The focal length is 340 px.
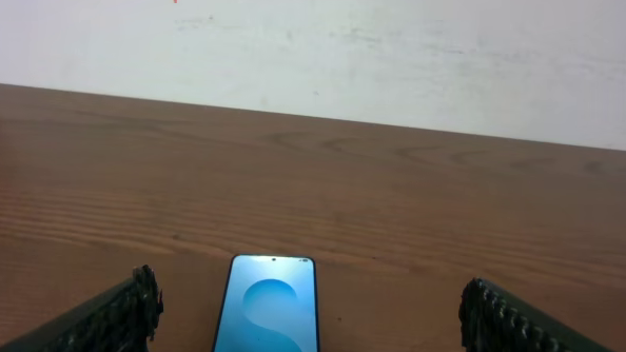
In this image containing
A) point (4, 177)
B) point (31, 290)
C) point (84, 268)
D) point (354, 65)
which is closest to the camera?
point (31, 290)

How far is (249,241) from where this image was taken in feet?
1.097

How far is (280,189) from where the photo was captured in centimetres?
41.6

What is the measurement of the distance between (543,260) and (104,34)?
68.1 cm

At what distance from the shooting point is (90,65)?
0.566m

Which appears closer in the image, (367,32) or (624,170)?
(367,32)

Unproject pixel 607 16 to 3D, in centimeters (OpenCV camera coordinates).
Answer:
(46.5, -25.2, 53.9)

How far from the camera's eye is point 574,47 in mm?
563

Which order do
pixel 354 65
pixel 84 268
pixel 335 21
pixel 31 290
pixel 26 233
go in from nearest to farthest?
pixel 31 290
pixel 84 268
pixel 26 233
pixel 335 21
pixel 354 65

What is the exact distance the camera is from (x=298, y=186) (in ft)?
1.401

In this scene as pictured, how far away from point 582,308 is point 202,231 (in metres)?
0.363

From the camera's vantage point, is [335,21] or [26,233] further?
[335,21]

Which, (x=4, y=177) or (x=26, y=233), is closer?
(x=26, y=233)

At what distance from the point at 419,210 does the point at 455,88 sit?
0.291 metres

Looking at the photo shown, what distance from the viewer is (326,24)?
1.758ft

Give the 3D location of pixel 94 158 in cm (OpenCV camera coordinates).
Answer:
(-27.5, -2.2, 42.5)

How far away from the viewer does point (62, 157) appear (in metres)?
0.419

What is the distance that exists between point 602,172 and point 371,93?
0.403 meters

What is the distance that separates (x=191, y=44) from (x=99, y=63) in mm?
162

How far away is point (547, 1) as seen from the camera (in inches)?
20.69

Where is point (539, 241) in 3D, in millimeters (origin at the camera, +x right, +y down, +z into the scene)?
(256, 75, 387)

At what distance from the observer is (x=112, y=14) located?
1.721 ft

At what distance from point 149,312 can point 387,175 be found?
0.408 metres
